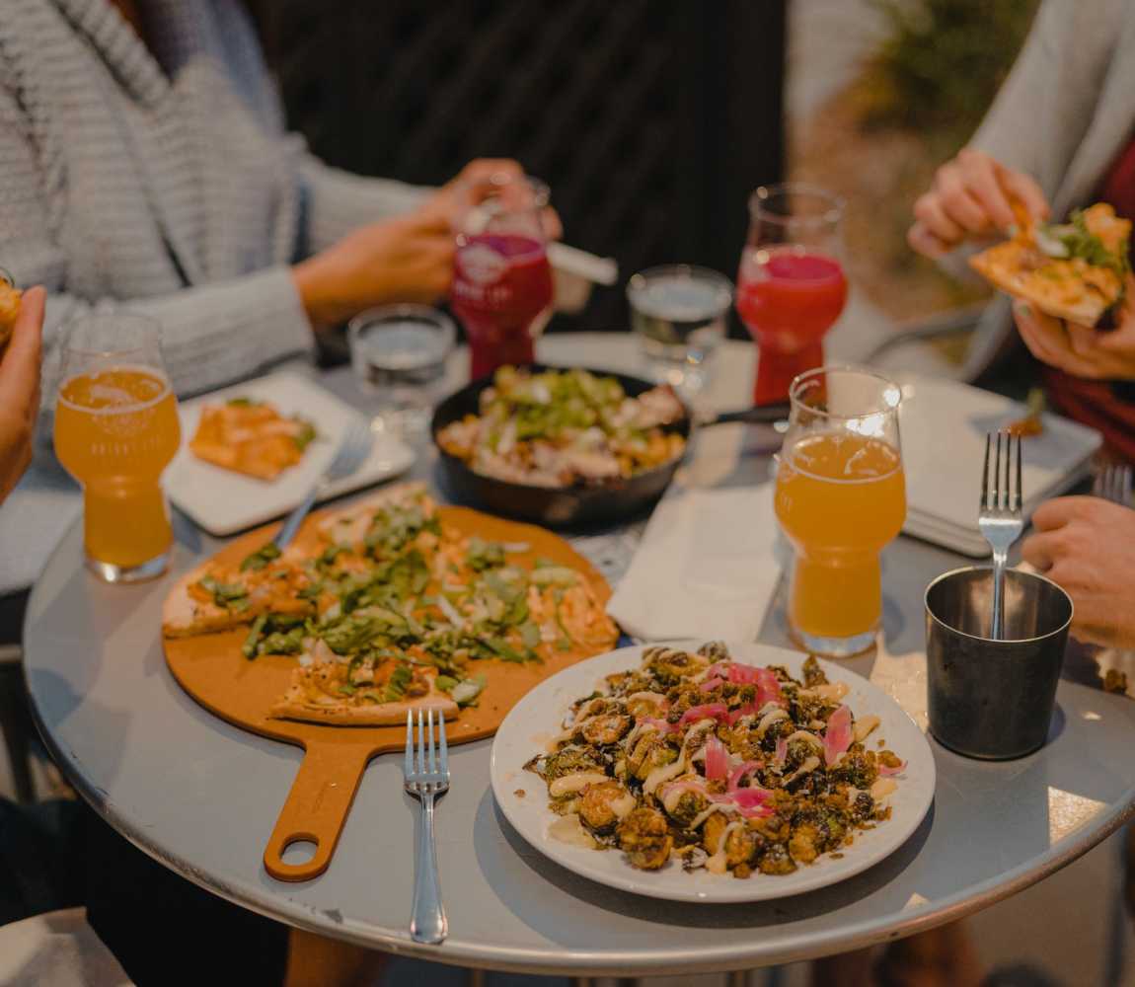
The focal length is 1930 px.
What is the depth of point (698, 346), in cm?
137.9
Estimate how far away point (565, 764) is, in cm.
95.5
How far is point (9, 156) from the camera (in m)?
1.350
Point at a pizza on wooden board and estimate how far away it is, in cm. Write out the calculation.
Location: (391, 609)
Endpoints: (163, 616), (602, 609)
Size in the image = √((602 - 163)² + (616 - 609)²) = 439 px
Real size ≈ 25.0 cm
Distance from the camera = focal length · real size / size in the image = 1930 · 25.0 / 439 = 109.9 cm
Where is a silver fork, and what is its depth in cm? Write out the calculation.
Location: (426, 791)
Endpoints: (426, 712), (429, 941)
Size in the image = √((429 - 426)² + (941 - 712)²) = 229 px
Real size ≈ 11.2 cm
Distance from the camera = focal length · real size / size in the image = 1930 · 11.2 / 229 = 94.4 cm
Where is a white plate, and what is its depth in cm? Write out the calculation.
Location: (673, 878)
Endpoints: (492, 776), (932, 799)
Size in the image = √((932 - 492)² + (799 - 776)²) = 441 px
Real size ≈ 21.3 cm
Distance from the camera = focal length · real size / size in the image = 1930 · 21.3 / 441 = 93.2 cm
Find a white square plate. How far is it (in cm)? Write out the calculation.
Location: (292, 485)
Endpoints: (167, 489), (401, 441)
Size in the image = √((401 - 167)² + (489 - 441)²) = 239 px
Real size ≈ 15.5 cm
Distance from the camera = focal length · real size / size in the image = 1930 · 15.5 / 239 = 125.2 cm
